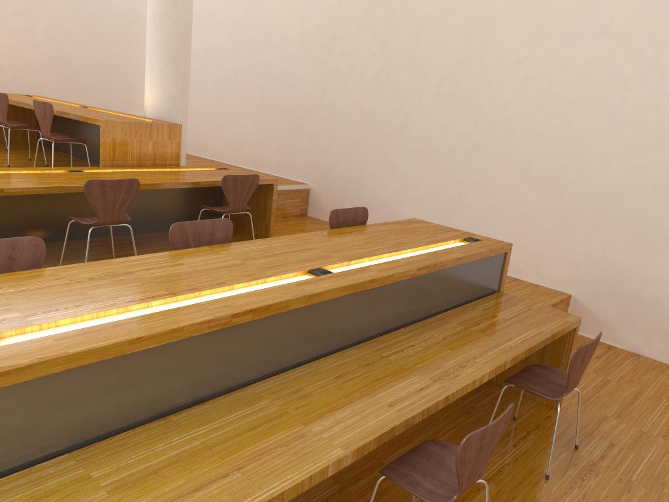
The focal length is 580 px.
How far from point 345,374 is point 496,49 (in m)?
3.81

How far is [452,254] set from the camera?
3239 mm

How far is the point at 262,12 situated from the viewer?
6.97 m

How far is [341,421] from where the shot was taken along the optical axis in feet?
6.62

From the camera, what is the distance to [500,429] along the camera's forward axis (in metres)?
2.03

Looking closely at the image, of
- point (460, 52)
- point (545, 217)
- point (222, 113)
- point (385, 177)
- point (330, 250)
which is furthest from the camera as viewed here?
point (222, 113)

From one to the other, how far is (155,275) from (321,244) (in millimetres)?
1038

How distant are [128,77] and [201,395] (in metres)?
7.72

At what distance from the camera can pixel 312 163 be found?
22.0 ft

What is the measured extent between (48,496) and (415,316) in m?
1.94

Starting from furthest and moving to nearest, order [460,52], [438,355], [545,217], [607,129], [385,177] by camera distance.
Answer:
[385,177] → [460,52] → [545,217] → [607,129] → [438,355]

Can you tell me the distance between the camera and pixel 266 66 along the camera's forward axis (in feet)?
23.1

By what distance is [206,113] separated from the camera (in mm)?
7915

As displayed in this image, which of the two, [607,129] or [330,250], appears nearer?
[330,250]

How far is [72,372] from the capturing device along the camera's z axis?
1.65 meters

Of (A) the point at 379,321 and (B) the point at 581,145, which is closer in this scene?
(A) the point at 379,321

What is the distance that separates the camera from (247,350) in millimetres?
2152

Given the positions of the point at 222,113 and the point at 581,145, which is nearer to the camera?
the point at 581,145

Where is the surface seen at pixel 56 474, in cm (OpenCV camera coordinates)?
(-76, 61, 159)

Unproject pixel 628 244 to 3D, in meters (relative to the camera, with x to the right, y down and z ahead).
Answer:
(2.32, -0.05, 4.56)

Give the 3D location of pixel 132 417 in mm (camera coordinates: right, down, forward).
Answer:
(-641, 528, 1841)

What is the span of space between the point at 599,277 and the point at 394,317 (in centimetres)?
264

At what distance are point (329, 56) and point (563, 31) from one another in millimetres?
2555
